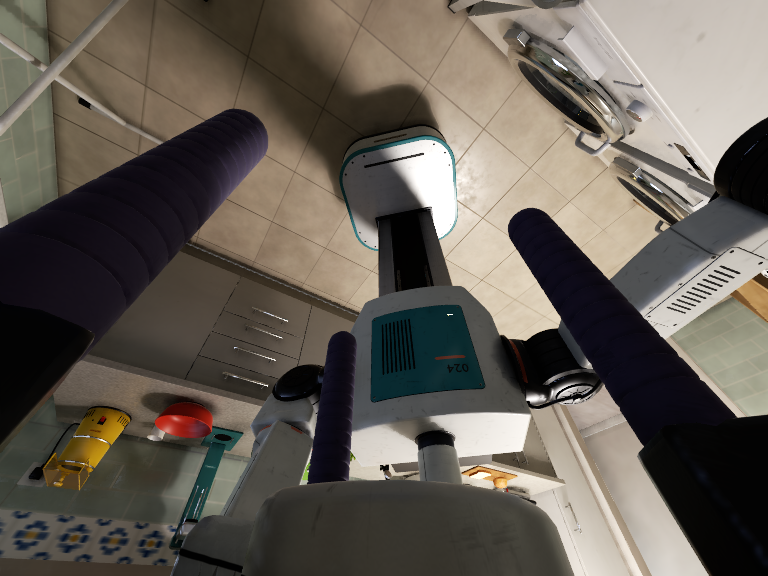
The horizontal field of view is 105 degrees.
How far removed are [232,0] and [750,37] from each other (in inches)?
57.31

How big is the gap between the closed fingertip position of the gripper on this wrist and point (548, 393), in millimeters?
483

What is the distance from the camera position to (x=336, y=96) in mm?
1281

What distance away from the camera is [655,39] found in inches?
20.33

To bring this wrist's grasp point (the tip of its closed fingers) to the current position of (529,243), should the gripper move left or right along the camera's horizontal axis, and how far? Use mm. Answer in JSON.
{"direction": "right", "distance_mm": 58}

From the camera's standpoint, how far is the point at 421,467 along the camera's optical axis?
459mm

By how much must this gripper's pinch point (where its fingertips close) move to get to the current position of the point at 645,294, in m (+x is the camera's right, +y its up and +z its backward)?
(0.354, -0.028, -0.256)

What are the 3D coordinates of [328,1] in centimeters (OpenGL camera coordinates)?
(-20.4, 105.3, -108.7)

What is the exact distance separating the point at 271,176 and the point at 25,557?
175.7 cm

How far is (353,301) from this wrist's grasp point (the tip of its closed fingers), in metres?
1.96

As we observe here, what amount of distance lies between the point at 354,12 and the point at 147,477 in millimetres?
2171

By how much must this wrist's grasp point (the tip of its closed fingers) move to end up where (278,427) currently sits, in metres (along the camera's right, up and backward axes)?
(-0.161, -0.238, -0.322)

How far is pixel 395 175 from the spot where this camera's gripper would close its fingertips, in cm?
120.5

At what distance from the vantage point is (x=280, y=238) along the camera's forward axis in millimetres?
1741

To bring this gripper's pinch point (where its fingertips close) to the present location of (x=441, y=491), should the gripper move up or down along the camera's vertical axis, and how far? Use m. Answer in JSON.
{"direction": "down", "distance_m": 0.046}

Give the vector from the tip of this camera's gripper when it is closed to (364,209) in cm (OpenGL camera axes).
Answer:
(-8.5, 33.9, -121.2)

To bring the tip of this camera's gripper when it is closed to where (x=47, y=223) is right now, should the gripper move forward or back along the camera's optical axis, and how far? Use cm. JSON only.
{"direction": "back", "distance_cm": 10.1}

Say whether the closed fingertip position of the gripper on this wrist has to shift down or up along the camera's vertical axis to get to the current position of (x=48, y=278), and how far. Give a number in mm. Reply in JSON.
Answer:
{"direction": "down", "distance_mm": 19}

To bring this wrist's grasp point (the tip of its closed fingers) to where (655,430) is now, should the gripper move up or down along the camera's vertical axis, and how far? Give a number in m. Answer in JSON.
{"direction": "down", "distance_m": 0.049}

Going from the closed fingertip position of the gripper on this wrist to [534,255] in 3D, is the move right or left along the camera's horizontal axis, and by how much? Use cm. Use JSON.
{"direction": "right", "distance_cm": 5.8}
